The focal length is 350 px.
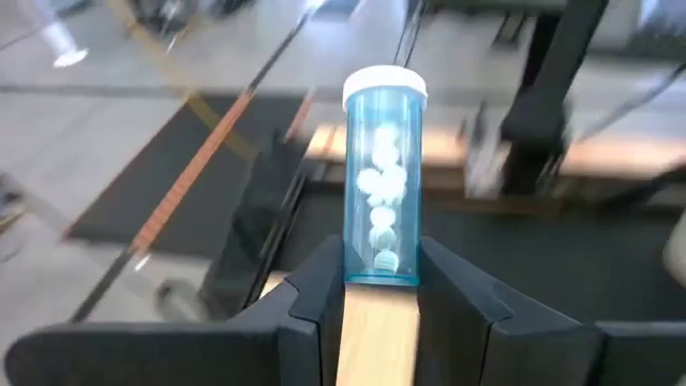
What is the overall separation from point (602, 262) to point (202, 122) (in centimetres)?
251.1

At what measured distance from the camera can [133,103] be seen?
2.81m

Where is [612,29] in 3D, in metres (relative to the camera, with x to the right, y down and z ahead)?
(0.617, -0.387, 0.793)

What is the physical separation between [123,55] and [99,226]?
101.13 inches

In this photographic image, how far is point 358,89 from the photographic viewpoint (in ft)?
0.34

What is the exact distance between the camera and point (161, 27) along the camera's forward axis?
3959 mm

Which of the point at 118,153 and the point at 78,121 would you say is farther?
the point at 78,121

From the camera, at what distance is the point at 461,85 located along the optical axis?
8.157ft

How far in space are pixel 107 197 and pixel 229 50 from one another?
6.524 feet

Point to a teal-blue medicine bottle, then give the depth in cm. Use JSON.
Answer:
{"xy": [383, 171], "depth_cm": 9.9}

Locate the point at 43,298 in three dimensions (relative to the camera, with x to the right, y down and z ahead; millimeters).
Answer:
(-1383, 466, 1568)

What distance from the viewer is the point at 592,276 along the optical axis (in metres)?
0.46

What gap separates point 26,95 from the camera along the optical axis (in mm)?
3095

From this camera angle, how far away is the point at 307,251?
533 millimetres

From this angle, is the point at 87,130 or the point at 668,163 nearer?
the point at 668,163

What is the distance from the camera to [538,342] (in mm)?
46

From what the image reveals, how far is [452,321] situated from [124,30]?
5.21 meters

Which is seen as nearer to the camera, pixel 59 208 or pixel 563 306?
pixel 563 306
